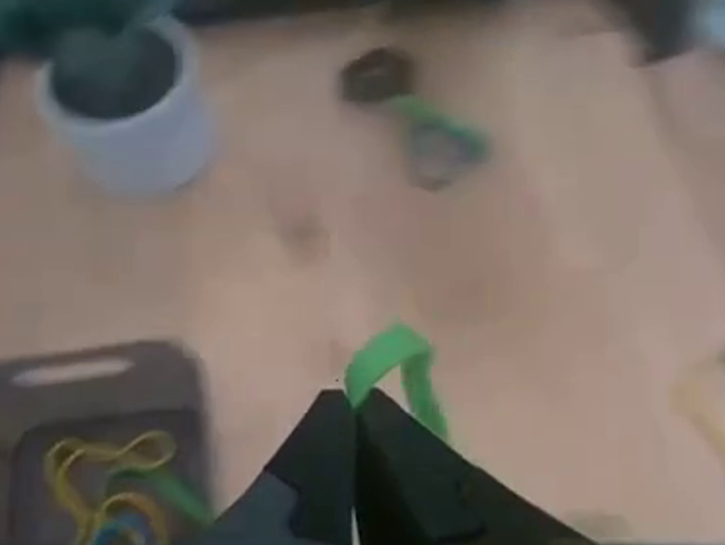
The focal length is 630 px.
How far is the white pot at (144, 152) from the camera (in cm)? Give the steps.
Physical size ≈ 8.7 cm
Edge pixels: (68, 143), (201, 92)
Apparent size = sqrt((201 - 68)^2 + (143 - 92)^2) = 142 px
Distance = focal length * physical size / apparent size = 630 * 8.7 / 142 = 38.6 cm
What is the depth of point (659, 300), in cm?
37.5
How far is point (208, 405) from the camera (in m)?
0.363
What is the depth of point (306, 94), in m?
0.448
